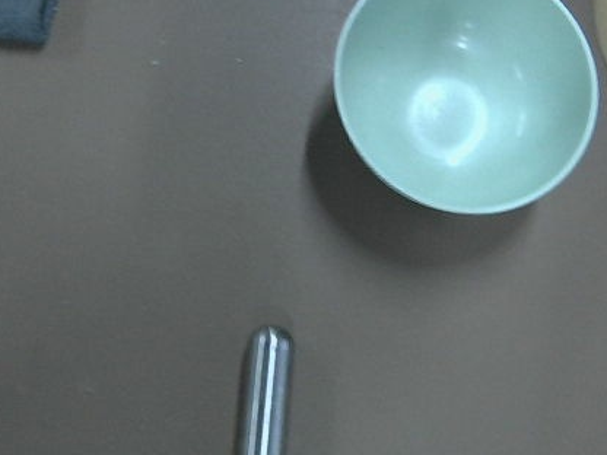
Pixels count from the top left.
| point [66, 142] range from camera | 0.38 m |
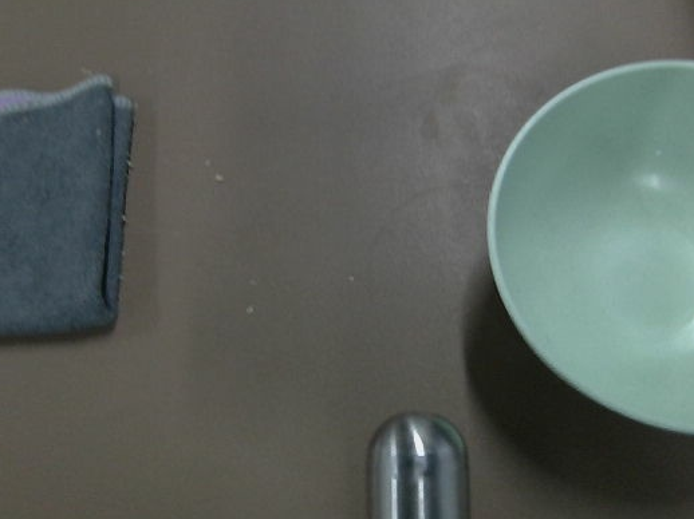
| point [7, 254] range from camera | 0.29 m |
